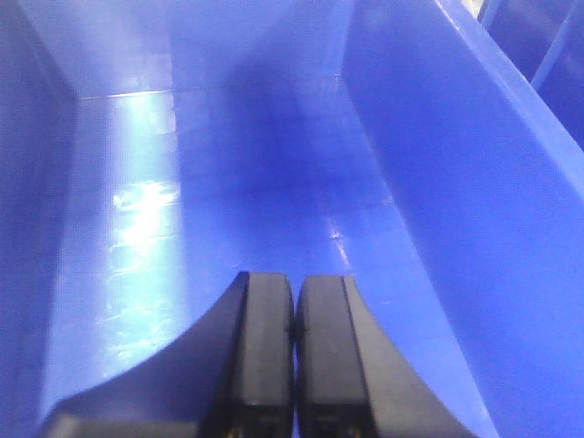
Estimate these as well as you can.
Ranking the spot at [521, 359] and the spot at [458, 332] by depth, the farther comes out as the spot at [458, 332].
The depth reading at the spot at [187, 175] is 41.7 cm.
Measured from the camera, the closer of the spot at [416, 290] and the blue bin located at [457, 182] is the blue bin located at [457, 182].
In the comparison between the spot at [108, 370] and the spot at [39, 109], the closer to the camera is the spot at [108, 370].
